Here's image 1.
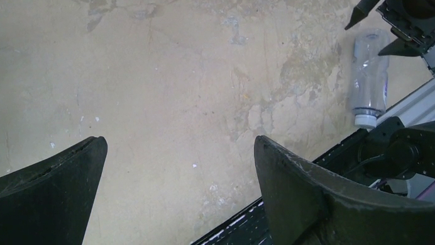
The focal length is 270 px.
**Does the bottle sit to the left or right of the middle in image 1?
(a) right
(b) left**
(a)

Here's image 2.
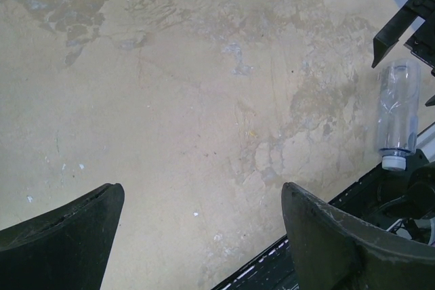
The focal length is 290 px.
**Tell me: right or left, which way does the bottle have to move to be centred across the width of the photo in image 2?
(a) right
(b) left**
(b)

